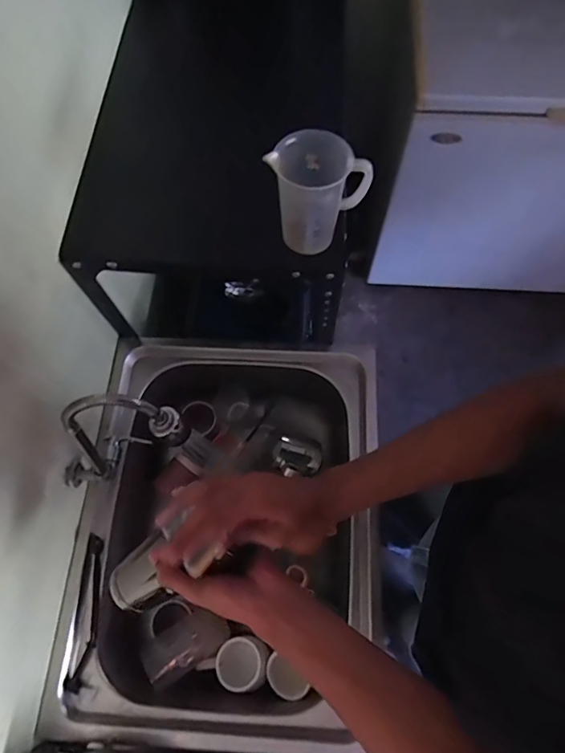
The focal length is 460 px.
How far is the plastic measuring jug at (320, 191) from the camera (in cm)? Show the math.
Opposite edges: (315, 129), (315, 255)
Physical size: about 16.3 cm
Apparent size = 255 - 129 = 126 px
Distance from the camera = focal length * physical size / apparent size = 460 * 16.3 / 126 = 59.5 cm
